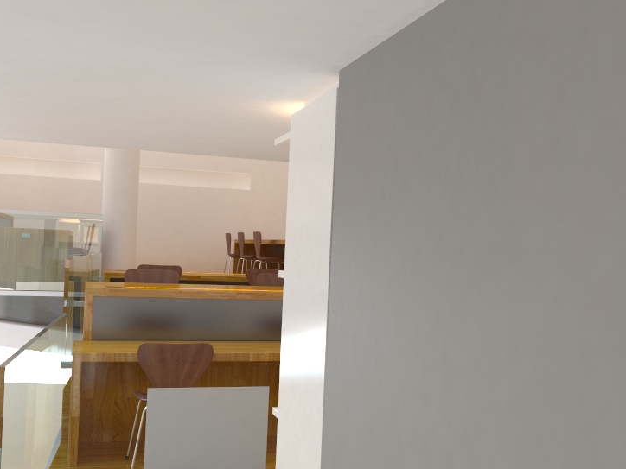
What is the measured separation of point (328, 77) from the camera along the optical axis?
1514mm

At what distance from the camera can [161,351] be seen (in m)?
3.95

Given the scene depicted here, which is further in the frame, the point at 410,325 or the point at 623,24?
the point at 410,325

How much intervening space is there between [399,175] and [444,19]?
239mm

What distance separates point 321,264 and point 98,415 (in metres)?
3.49

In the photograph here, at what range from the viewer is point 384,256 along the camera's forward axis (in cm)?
119

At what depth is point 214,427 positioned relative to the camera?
9.50ft

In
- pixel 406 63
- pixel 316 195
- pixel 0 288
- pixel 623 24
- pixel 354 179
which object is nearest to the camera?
pixel 623 24

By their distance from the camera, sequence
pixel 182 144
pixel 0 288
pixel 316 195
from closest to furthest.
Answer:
1. pixel 316 195
2. pixel 182 144
3. pixel 0 288

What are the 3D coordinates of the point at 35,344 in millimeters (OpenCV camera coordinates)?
(-1191, 473, 3328)

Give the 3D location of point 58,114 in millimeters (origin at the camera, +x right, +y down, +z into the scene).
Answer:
(-699, -330, 2134)

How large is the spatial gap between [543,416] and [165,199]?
434 inches

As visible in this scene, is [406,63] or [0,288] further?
[0,288]

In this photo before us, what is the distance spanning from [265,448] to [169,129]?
1324 millimetres

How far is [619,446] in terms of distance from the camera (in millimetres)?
646

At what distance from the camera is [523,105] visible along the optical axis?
2.70 feet

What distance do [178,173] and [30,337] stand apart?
4786 millimetres

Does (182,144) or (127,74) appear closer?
(127,74)

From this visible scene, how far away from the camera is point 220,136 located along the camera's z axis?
7.95ft

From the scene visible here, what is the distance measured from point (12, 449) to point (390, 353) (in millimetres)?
2174

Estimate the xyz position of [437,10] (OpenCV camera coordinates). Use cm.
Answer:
(17, -31, 105)

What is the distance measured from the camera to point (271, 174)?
11930mm

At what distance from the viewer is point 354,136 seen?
1353 millimetres
